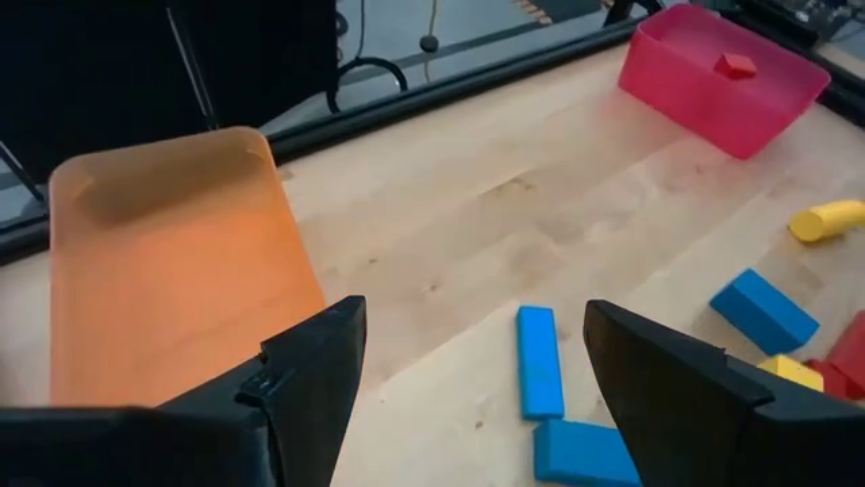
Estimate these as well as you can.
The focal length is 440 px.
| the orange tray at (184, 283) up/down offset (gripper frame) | down 7.1 centimetres |
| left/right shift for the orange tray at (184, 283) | left 18.6 centimetres |
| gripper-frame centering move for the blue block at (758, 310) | right 23.0 centimetres, down 9.9 centimetres |
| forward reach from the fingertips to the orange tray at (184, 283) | 17.9 centimetres |
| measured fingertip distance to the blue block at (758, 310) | 31.6 centimetres |
